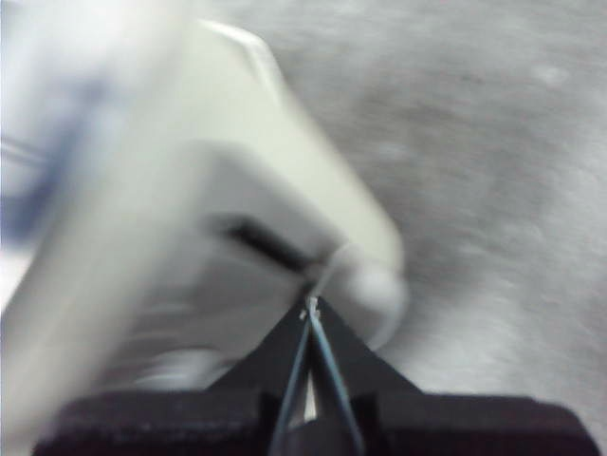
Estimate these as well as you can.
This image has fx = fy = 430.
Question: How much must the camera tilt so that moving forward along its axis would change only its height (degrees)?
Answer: 37

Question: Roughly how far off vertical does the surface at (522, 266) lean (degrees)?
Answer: 90

